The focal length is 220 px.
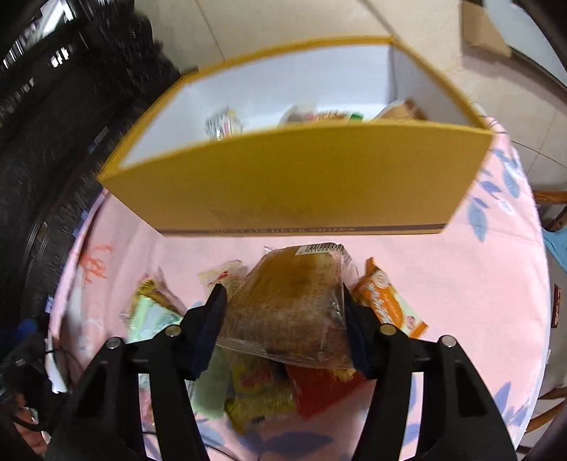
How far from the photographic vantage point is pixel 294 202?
0.516 feet

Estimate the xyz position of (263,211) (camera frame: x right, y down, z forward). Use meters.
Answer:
(-0.016, -0.015, 0.172)

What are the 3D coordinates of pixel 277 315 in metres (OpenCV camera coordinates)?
(-0.003, 0.043, 0.105)

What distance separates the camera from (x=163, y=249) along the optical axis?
0.247m

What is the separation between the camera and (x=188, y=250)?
235 millimetres

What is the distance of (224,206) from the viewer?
0.569 feet

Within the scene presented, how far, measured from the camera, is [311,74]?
0.251 meters

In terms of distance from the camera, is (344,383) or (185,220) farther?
(185,220)

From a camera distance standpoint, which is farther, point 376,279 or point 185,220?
point 185,220

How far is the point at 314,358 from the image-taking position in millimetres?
92

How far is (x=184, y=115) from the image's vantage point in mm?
281

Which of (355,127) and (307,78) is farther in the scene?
(307,78)

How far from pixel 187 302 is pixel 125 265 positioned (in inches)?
5.53

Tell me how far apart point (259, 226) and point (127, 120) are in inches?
16.91

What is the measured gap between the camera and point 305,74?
0.253m

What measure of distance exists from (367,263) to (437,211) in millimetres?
74

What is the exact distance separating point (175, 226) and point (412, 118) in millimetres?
285

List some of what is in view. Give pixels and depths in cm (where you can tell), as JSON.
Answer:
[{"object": "pink patterned cloth", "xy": [462, 284], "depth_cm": 14.1}, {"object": "clear-wrapped brown cake packet", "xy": [295, 302]}, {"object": "yellow box", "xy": [302, 184], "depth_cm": 13.8}, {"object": "orange packet", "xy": [387, 302], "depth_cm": 13.6}]
